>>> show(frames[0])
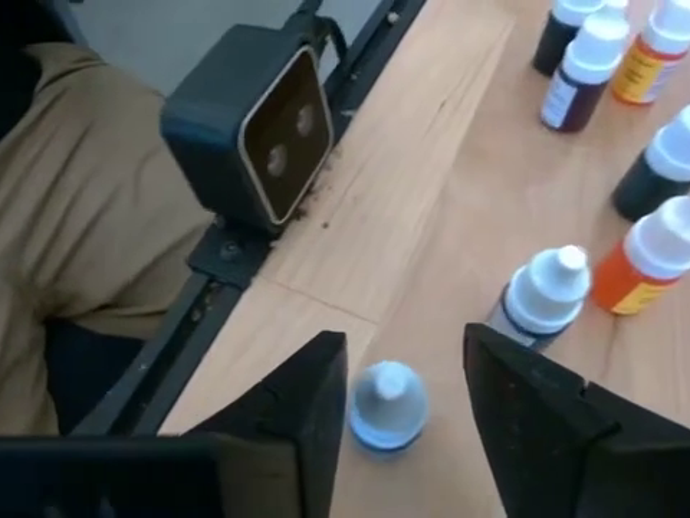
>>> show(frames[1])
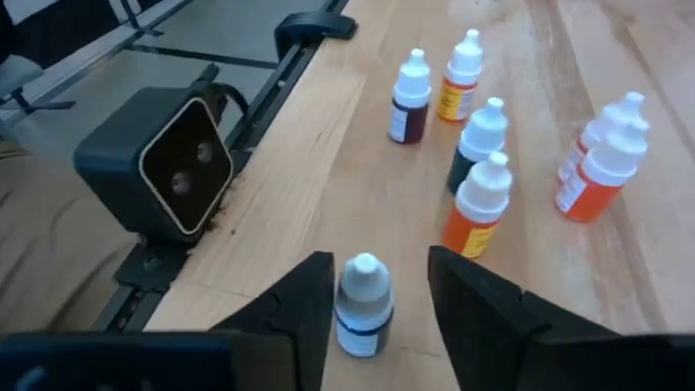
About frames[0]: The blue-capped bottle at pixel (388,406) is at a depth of 3.7 in.
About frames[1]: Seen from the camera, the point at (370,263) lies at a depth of 3.8 in.
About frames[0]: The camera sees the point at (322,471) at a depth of 3.0 in.
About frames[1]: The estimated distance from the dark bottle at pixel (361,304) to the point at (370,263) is 0.5 in.
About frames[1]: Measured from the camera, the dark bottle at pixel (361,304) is 3.8 in away.
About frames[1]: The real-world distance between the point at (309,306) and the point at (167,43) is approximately 92.8 in.
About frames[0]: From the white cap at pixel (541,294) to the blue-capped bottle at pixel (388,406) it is 1.7 in.
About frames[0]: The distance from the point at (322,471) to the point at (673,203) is 4.1 in.
